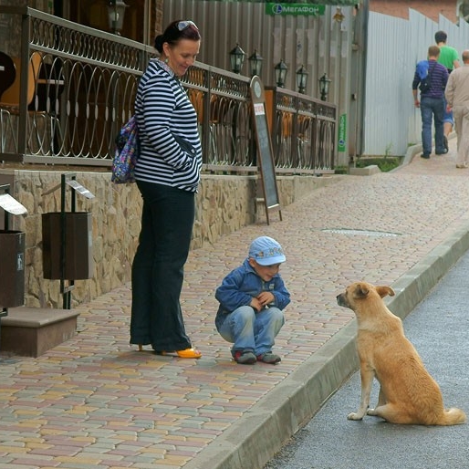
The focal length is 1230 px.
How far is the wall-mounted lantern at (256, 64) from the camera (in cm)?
1681.2
